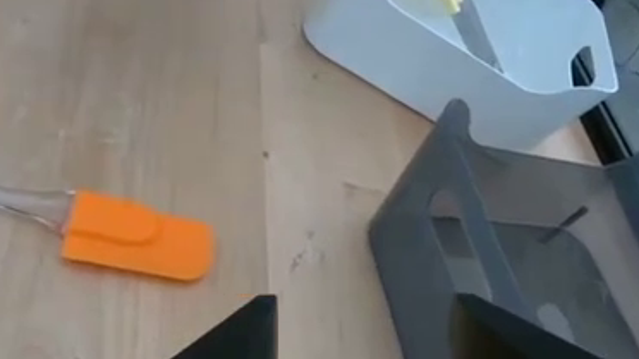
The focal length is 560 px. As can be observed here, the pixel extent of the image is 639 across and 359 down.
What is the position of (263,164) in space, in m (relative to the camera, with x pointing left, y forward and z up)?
(0.029, 0.289, 0.008)

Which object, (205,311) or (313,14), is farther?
(313,14)

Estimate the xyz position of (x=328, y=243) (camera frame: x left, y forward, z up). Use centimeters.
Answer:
(-0.5, 27.7, -3.2)

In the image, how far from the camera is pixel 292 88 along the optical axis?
0.338 metres

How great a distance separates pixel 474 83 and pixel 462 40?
6.8 cm

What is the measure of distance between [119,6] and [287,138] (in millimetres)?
118

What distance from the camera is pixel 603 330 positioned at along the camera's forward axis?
33.4 cm

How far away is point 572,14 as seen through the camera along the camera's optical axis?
433 mm

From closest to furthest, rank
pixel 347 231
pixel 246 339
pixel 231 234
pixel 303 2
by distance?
pixel 246 339, pixel 231 234, pixel 347 231, pixel 303 2

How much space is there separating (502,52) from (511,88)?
0.135 metres

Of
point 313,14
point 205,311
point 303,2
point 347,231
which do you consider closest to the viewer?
point 205,311

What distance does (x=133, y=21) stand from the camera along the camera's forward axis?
0.309 metres

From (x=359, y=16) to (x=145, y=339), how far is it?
0.745 ft

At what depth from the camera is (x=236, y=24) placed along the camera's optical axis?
1.147 feet

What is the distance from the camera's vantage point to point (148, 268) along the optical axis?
22.0cm

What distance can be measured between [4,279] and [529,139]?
0.320 meters

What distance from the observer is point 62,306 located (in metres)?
0.199

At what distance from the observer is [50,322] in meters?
0.193

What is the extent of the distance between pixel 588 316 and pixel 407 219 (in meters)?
0.160

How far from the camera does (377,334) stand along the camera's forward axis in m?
0.256

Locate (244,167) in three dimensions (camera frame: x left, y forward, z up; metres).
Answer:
(0.038, 0.281, 0.006)

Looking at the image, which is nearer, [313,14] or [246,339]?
[246,339]

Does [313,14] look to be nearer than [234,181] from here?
No
